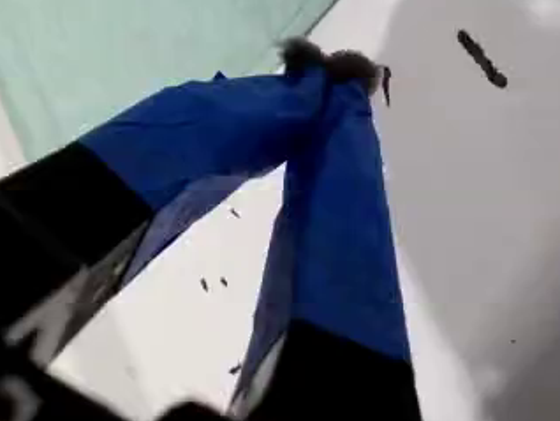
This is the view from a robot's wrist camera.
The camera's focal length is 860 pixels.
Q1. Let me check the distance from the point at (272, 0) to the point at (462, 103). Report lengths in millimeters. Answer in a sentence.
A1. From the point at (272, 0) to the point at (462, 103) it is 62 millimeters.

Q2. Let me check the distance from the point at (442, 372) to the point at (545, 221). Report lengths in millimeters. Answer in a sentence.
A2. From the point at (442, 372) to the point at (545, 221) it is 47 millimeters.

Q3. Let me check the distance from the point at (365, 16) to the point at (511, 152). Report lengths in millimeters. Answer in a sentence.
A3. From the point at (365, 16) to the point at (511, 152) it is 46 millimeters.

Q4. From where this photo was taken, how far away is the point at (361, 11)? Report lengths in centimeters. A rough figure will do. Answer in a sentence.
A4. The point at (361, 11) has a depth from the camera of 19 centimeters.

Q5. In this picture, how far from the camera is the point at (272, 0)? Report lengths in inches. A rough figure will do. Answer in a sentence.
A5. The point at (272, 0) has a depth from the camera of 8 inches.

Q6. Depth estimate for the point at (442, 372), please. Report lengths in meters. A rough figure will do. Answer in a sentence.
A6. The estimated depth of the point at (442, 372) from the camera is 0.20 meters.

